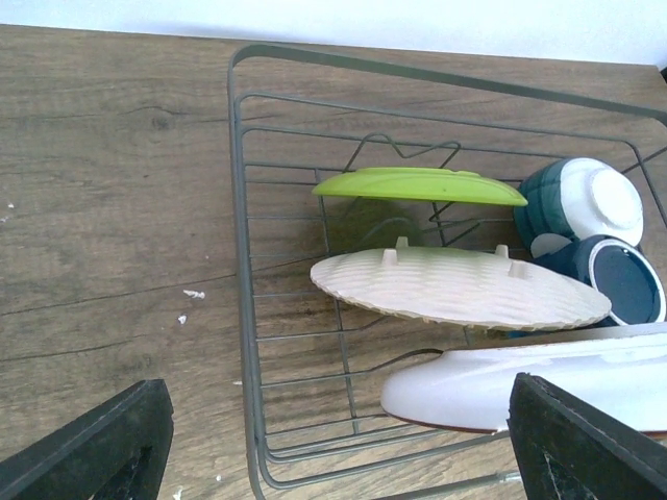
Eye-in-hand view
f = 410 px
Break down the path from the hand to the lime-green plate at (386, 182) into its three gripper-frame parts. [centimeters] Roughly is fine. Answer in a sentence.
That's 3 centimetres right, 1 centimetre up and 16 centimetres forward.

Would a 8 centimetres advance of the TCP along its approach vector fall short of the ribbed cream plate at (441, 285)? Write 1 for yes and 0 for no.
1

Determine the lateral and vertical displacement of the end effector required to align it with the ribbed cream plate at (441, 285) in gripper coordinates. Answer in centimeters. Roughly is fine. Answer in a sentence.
Aligning the claw with the ribbed cream plate at (441, 285) in the gripper's own frame takes 5 centimetres right and 3 centimetres down.

